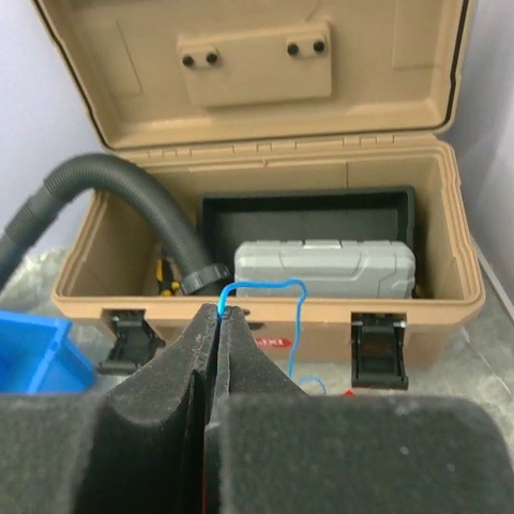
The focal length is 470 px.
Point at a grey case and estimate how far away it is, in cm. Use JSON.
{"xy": [323, 267], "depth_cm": 51.0}
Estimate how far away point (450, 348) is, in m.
0.57
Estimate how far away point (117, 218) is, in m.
0.62
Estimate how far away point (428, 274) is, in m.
0.56
